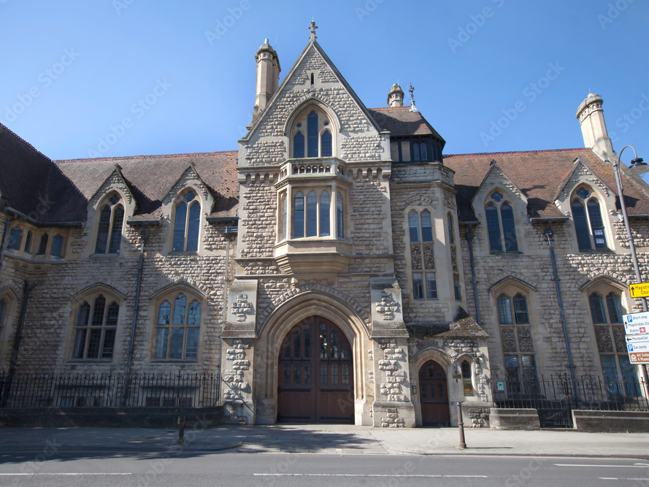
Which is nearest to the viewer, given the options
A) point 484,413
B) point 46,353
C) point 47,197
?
point 484,413

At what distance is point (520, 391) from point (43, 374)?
61.3 feet

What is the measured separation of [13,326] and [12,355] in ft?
3.86

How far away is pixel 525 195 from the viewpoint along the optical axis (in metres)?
18.7

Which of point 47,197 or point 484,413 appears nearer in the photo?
point 484,413

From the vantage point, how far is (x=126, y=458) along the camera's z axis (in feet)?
29.0

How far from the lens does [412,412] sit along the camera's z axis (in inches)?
548

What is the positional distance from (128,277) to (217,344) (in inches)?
195

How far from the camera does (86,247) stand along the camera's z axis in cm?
1833

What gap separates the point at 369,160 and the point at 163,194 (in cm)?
984

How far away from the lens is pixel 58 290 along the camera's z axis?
17711mm

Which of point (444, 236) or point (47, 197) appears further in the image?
point (47, 197)

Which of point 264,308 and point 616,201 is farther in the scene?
point 616,201

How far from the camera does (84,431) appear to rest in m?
12.4

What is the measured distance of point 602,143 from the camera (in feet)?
71.2

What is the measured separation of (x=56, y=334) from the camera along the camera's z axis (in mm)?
17182

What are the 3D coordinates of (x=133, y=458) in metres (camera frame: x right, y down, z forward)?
(-4.02, 4.53, 8.87)

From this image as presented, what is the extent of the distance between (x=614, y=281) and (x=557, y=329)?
3.15m

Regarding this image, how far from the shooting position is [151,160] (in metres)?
22.6

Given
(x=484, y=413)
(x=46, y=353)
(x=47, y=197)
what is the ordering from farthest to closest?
(x=47, y=197) > (x=46, y=353) > (x=484, y=413)

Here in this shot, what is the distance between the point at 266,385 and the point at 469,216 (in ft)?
36.4

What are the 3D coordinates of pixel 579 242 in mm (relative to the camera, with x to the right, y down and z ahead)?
(10834, -37, 17991)

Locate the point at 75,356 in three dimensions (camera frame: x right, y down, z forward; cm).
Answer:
(-1018, 462, 1716)
